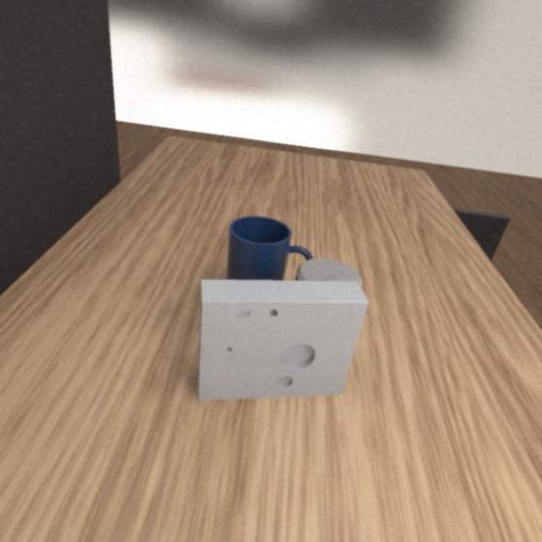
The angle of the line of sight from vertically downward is 58°.
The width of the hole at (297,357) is 3.6 cm.
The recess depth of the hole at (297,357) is 0.8 cm.
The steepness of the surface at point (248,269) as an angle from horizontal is 89°.
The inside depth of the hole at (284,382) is 0.5 cm.
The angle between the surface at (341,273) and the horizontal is 0°.
